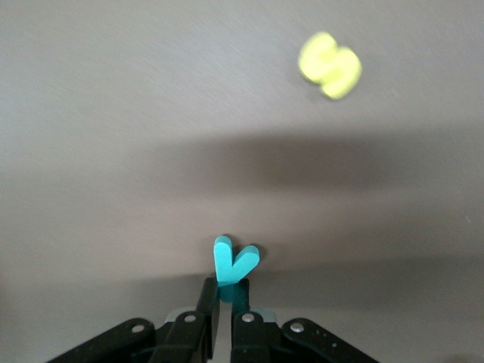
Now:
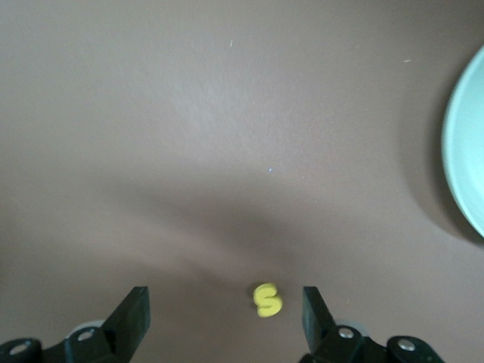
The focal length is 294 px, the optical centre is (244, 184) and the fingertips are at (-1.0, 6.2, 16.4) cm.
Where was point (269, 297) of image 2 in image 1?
[328, 57]
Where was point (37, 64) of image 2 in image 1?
out of view
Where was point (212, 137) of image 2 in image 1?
out of view
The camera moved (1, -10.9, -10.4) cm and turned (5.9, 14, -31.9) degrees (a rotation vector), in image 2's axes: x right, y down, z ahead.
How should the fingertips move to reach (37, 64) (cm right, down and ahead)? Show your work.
In image 1: out of view, so can't triangulate
Depth ≈ 22.2 cm
Right of the camera ≈ -15.8 cm
Down from the camera ≈ -9.2 cm
Offset = (right, down, depth) − fingertips = (-15.8, -9.2, 22.2) − (-1.0, 6.2, 16.4) = (-14.8, -15.4, 5.8) cm
If I closed now, would that point be between the fingertips? no
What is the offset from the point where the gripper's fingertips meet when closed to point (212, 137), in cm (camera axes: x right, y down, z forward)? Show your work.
In image 1: out of view, so can't triangulate
Depth ≈ 23.2 cm
Right of the camera = (x − centre x) × depth ÷ focal length = (212 − 244) × 23.2 ÷ 294 = -2.5 cm
Down from the camera = (y − centre y) × depth ÷ focal length = (137 − 184) × 23.2 ÷ 294 = -3.7 cm
Offset = (right, down, depth) − fingertips = (-2.5, -3.7, 23.2) − (-1.0, 6.2, 16.4) = (-1.5, -9.9, 6.8) cm
If I closed now, would that point be between the fingertips? no
